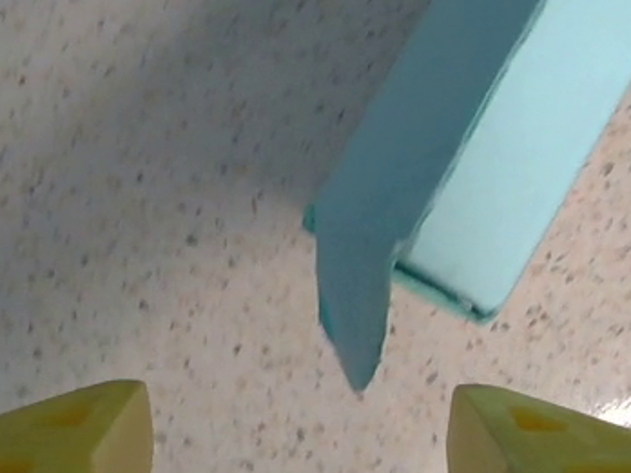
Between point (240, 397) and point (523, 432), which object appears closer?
point (523, 432)

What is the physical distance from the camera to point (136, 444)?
91mm

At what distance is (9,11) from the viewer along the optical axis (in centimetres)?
24.8

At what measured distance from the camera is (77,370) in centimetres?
24.7

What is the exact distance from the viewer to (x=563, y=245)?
23.8 cm

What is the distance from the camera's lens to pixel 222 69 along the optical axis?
0.24 meters

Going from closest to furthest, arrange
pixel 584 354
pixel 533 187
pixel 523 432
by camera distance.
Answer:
1. pixel 523 432
2. pixel 533 187
3. pixel 584 354

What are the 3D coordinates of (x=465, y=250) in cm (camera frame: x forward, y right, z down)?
(13.6, 2.8, 0.2)

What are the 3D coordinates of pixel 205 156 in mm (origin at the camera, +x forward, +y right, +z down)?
(244, -38, -28)

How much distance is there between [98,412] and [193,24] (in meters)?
0.19

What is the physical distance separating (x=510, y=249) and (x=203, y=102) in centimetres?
14.0

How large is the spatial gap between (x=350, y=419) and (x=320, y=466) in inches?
0.73

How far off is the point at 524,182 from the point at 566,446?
0.07 m

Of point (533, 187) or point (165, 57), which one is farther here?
point (165, 57)

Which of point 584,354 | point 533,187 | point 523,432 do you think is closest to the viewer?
point 523,432

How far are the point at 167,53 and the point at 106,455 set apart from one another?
0.631 feet

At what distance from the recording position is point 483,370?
23.9 centimetres

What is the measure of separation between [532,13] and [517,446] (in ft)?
0.28

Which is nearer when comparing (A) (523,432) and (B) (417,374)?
(A) (523,432)

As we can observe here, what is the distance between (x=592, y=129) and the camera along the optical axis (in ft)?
0.46

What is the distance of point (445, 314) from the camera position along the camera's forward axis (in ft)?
0.79

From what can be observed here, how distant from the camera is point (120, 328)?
0.808ft

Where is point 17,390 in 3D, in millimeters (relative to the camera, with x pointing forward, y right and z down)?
(249, -104, 53)
